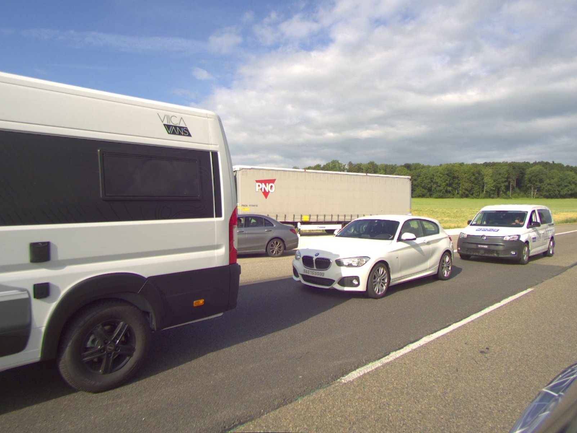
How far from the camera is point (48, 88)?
2.66 meters

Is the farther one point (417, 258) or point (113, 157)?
point (417, 258)

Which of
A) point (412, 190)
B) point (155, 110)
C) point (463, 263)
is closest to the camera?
point (155, 110)

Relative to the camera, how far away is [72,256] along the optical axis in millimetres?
2702

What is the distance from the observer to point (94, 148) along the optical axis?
2828mm

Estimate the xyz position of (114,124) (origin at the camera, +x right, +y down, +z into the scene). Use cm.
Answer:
(-149, -76, 298)

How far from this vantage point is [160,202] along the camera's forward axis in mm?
3173

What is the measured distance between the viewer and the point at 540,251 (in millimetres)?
11822

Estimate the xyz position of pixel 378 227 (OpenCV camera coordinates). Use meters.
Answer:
(2.08, 0.24, 8.49)

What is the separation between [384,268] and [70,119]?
5.31m

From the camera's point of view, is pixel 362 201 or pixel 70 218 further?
pixel 362 201

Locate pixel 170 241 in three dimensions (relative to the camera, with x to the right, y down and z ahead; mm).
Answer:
(-1090, 224, 3247)

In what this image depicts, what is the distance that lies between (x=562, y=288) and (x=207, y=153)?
24.3 feet

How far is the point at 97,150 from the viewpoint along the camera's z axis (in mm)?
2850

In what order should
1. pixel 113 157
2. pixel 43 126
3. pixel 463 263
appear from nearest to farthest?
1. pixel 43 126
2. pixel 113 157
3. pixel 463 263

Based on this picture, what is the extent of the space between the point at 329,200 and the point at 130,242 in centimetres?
2067

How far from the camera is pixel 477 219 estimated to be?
12.4 meters

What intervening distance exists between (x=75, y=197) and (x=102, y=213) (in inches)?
9.3

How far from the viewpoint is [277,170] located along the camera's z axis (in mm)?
21476

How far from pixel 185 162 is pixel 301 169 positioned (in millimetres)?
19018

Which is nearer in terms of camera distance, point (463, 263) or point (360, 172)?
point (463, 263)

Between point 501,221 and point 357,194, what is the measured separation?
38.9 feet

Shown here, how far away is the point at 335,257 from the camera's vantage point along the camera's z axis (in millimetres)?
6257
